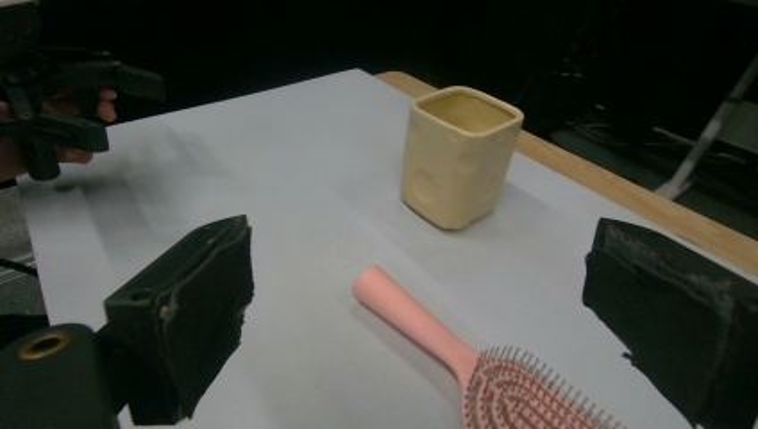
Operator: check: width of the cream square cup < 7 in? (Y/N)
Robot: Y
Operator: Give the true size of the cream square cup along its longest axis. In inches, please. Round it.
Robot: 5
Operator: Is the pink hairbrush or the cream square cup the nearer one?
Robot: pink hairbrush
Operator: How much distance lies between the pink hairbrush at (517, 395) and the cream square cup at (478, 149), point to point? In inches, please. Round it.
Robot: 7
